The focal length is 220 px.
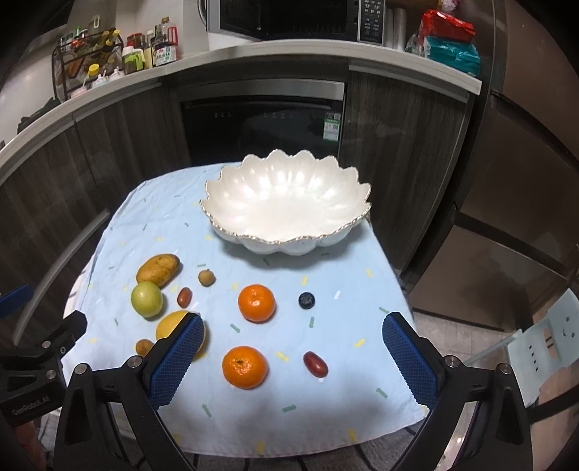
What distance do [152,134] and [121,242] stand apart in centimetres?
49.5

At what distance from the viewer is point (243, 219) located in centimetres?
38.7

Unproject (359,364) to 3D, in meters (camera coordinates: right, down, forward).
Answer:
(0.076, 0.131, 0.223)

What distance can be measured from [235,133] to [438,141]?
617mm

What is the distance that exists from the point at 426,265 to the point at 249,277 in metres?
0.565

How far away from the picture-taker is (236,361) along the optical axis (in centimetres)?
19.6

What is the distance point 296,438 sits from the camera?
0.166 m

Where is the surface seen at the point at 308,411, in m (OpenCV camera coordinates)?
(0.016, 0.168, 0.187)

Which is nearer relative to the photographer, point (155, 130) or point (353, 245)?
point (353, 245)

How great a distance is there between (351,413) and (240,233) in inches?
11.94

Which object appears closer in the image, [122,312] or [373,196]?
[122,312]

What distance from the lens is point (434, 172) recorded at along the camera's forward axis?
50.4 cm

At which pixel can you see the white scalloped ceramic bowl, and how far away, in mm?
[285, 202], 427 mm

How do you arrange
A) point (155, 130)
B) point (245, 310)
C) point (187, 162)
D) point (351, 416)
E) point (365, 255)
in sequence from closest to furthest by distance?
point (351, 416)
point (245, 310)
point (365, 255)
point (155, 130)
point (187, 162)

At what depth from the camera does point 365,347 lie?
0.778 ft

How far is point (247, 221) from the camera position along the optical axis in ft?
1.263

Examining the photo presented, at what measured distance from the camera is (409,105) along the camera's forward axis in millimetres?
411

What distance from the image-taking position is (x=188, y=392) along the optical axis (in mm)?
193
